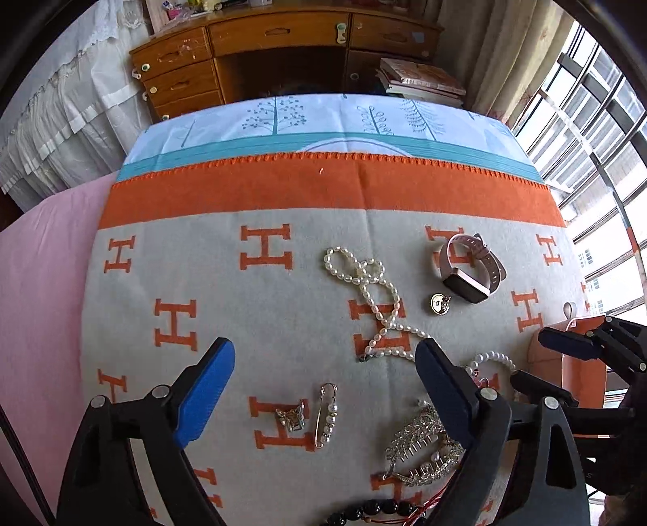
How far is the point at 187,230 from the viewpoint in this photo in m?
0.215

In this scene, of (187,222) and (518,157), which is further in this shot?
(518,157)

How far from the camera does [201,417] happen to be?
7.5cm

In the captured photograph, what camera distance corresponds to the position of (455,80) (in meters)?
0.556

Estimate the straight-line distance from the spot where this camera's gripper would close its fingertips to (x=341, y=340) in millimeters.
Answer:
60

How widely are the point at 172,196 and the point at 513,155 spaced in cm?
49.5

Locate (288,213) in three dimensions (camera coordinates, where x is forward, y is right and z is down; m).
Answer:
(0.222, -0.031, -0.056)

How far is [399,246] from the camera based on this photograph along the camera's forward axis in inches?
8.43

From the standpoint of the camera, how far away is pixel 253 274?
20.2 centimetres

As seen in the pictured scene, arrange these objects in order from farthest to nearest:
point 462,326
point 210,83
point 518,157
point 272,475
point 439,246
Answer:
point 210,83, point 518,157, point 439,246, point 462,326, point 272,475

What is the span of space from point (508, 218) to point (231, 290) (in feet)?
1.021

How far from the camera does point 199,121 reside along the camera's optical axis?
0.279 metres

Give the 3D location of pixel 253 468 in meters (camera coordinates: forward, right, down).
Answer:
(0.148, -0.054, 0.154)

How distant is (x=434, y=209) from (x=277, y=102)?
263mm

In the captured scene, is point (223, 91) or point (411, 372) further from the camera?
point (223, 91)

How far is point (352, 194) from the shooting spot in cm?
23.2

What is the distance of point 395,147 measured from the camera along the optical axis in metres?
0.261

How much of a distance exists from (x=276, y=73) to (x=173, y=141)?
35.11 inches

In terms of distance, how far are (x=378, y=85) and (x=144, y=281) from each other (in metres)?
0.878

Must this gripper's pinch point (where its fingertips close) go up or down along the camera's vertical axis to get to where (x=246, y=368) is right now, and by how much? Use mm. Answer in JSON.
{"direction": "down", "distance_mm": 38}

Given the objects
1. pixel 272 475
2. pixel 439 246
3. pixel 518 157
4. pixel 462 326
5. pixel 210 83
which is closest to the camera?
pixel 272 475

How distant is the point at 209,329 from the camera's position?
18.5cm

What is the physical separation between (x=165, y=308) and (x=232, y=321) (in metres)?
0.068

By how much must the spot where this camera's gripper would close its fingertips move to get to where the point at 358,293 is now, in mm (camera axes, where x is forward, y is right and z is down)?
(69, 29, -19)

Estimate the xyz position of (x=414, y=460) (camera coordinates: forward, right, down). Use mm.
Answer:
(151, 76, 152)

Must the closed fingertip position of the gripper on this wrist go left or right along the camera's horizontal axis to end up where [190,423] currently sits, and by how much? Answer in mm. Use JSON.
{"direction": "left", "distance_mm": 46}

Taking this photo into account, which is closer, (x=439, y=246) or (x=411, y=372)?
(x=411, y=372)
